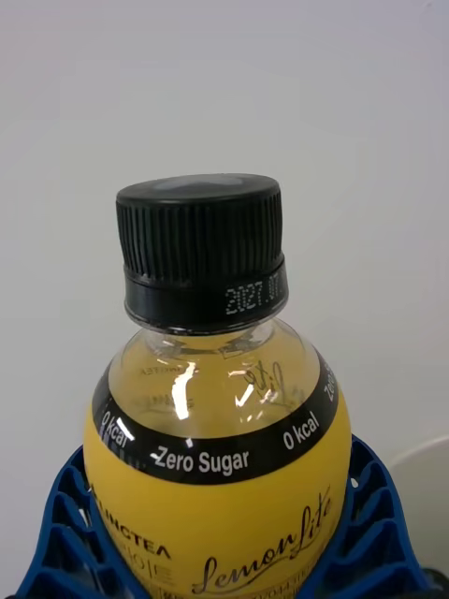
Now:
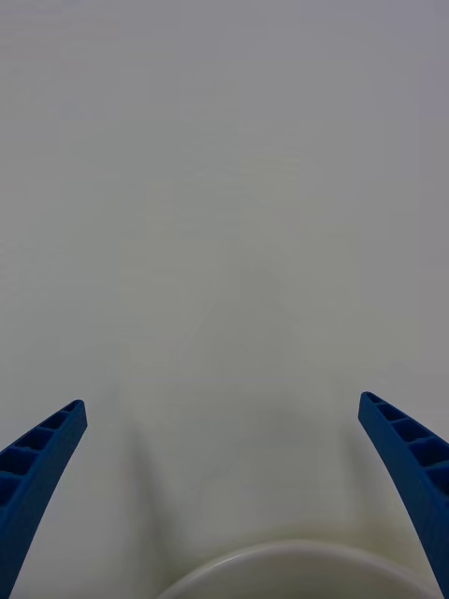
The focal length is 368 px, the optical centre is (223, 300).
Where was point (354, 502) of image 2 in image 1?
out of view
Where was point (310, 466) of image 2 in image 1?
out of view
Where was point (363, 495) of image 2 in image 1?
out of view
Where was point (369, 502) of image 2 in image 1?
out of view
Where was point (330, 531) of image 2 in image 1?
out of view
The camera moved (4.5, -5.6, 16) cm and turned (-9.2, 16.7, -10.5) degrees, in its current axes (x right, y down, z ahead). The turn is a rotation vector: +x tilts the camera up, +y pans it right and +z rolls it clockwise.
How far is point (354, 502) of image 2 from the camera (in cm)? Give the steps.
Same point in image 1: out of view, so can't triangulate
Depth: about 21.0 cm
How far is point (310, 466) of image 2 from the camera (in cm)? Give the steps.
Same point in image 1: out of view, so can't triangulate
Depth: about 21.3 cm
